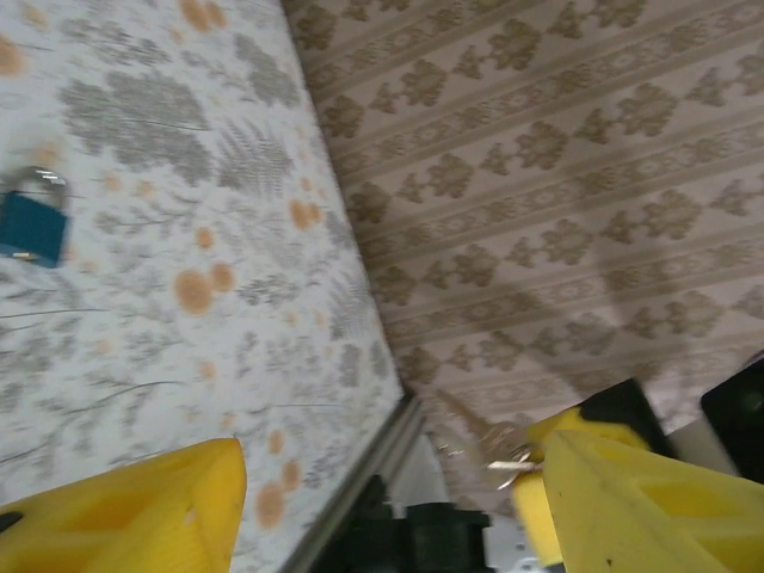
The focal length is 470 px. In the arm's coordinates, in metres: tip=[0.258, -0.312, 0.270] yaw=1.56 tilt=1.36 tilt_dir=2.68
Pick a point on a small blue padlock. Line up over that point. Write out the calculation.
Small blue padlock: at (32, 226)
Spot straight below the gripper: left of the image
Gap right in the image: about -0.004 m
Gap up in the image: about 0.164 m
Image right, in the arm's axes = (cos(yaw), sin(yaw)) = (cos(1.56), sin(1.56)) = (0.011, 1.000)
Image up, in the arm's axes = (-sin(yaw), cos(yaw)) = (-1.000, 0.011)
Move = gap right * image right + gap up * image up = -0.004 * (0.011, 1.000) + 0.164 * (-1.000, 0.011) = (-0.164, -0.002) m
New position = tip + move = (0.258, -0.312) + (-0.164, -0.002) = (0.094, -0.314) m
Length of the move = sqrt((-0.164)^2 + (-0.002)^2) = 0.164 m
Lined up already (within 0.02 m)? 0.164 >= 0.02, so no
